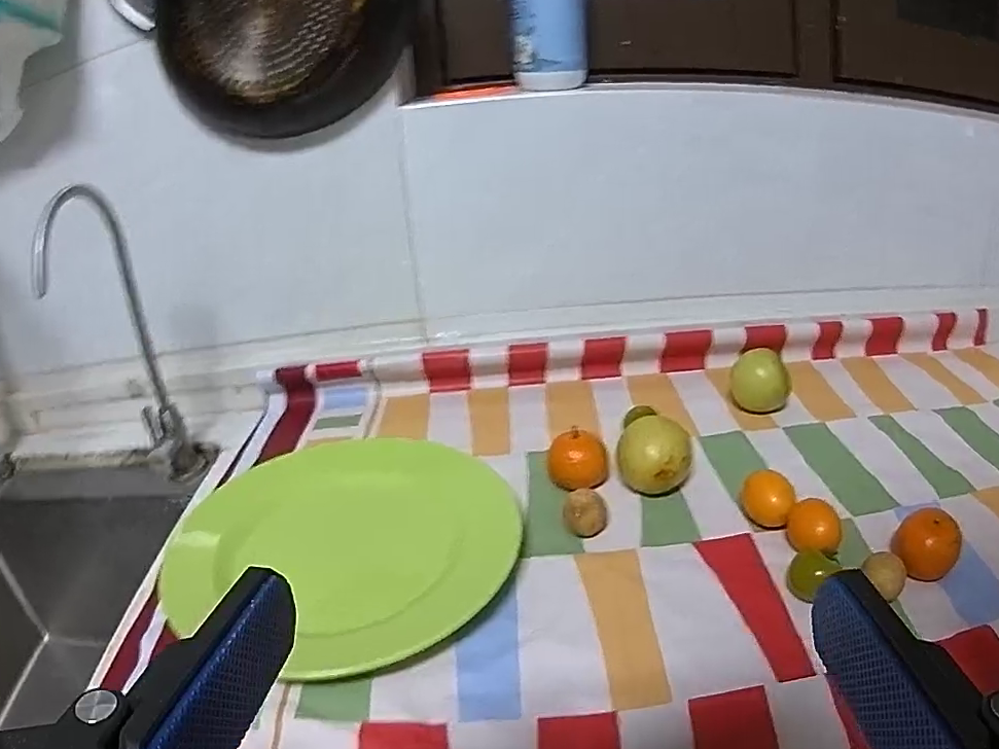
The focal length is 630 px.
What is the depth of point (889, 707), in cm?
7.6
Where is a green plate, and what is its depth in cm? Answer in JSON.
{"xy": [392, 537], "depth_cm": 36.6}
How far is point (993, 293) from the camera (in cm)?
57.5
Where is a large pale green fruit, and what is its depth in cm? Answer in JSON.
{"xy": [757, 375], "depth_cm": 46.9}
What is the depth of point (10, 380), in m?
0.52
